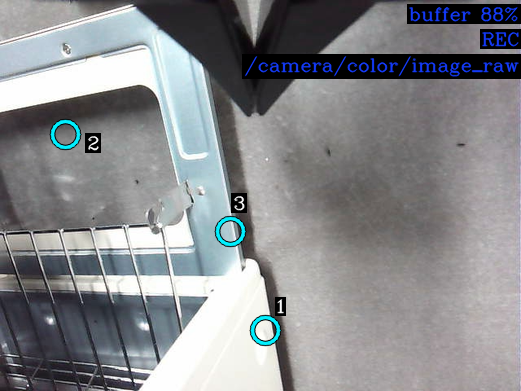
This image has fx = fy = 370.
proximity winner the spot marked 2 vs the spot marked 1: the spot marked 1
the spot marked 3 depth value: 9.1 inches
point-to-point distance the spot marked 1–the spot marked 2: 8.4 inches
